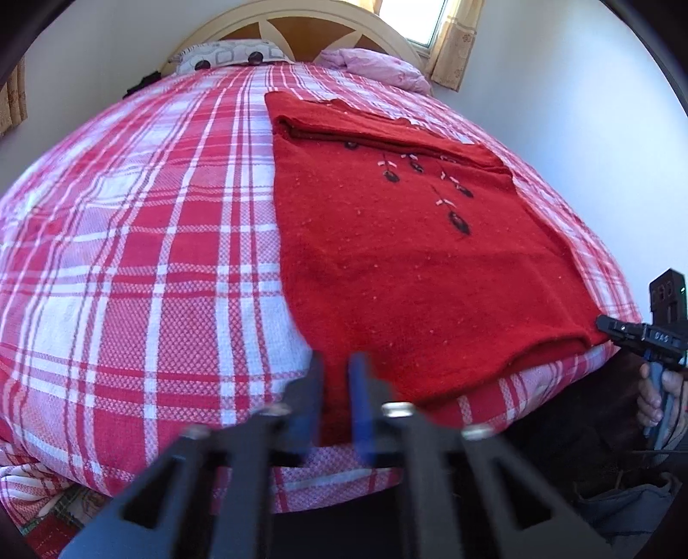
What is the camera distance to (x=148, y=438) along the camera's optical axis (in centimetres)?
8.4

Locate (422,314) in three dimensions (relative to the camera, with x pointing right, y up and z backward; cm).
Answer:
(5.2, -1.3, -15.0)

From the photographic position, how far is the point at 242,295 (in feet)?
0.46

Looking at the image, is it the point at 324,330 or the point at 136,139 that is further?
the point at 136,139

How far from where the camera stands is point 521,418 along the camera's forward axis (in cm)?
14.7

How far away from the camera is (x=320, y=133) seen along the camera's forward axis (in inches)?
11.15

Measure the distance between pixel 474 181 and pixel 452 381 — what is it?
0.979ft

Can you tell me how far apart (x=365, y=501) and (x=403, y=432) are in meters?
0.08

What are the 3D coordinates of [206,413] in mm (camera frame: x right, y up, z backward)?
(-59, -54, -100)

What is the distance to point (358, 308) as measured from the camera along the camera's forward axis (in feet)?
0.47

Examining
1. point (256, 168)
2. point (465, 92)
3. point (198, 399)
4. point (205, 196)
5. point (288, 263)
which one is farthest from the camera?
point (465, 92)

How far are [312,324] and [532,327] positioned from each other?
16.8 cm

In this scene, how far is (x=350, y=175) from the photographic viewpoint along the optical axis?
0.24 meters

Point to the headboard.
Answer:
[300, 26]

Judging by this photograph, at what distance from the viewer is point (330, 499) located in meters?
0.10

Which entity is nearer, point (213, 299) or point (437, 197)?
point (213, 299)

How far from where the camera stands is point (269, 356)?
0.12 m

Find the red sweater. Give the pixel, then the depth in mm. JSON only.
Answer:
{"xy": [387, 240], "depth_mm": 183}

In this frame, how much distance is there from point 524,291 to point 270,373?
21.2 centimetres

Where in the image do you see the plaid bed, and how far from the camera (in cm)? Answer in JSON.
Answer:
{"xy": [149, 257], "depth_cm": 13.9}
